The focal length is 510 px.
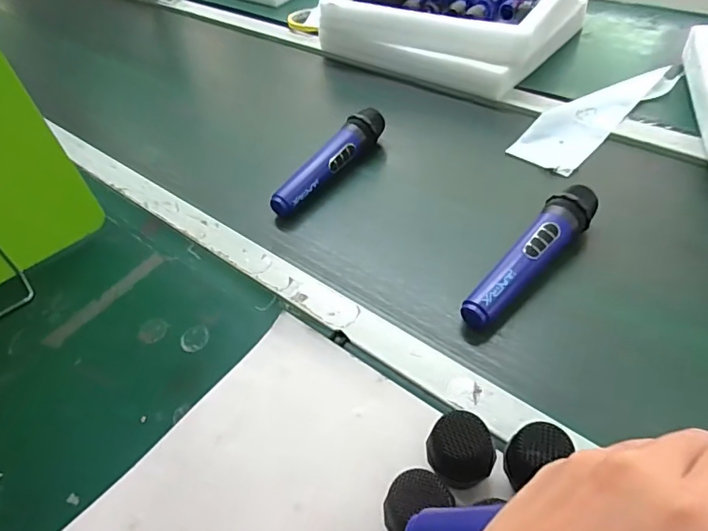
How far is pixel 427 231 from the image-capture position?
603 millimetres

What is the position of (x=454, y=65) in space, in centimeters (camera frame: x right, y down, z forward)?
(15.2, -30.2, 76.8)

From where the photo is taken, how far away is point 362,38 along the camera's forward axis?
0.83 metres

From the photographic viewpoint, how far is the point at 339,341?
0.48 meters

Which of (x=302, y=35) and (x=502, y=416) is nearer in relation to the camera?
(x=502, y=416)

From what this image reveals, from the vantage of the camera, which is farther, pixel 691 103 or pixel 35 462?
pixel 691 103

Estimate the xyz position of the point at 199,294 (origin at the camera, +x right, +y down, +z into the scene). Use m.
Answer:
(-0.165, 0.031, 0.545)

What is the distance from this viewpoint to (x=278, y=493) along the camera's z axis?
403mm

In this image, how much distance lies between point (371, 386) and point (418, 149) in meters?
0.38

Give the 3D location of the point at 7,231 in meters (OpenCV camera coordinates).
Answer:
(-0.442, -0.044, 0.652)

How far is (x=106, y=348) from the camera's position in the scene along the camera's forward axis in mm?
510

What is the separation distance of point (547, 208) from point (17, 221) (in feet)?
2.14

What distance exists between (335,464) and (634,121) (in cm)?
58.7

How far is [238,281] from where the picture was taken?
55.1 centimetres

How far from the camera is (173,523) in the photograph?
391 mm

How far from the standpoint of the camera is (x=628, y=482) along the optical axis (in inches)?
6.62

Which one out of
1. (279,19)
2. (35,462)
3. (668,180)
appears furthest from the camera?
(279,19)

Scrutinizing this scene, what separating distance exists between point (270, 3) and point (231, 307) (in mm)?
808

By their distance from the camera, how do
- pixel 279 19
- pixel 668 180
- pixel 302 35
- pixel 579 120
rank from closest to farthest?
pixel 668 180 → pixel 579 120 → pixel 302 35 → pixel 279 19

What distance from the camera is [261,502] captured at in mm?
401

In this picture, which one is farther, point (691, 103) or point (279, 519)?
point (691, 103)

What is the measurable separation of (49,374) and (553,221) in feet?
1.71

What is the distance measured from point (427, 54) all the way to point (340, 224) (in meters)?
0.35
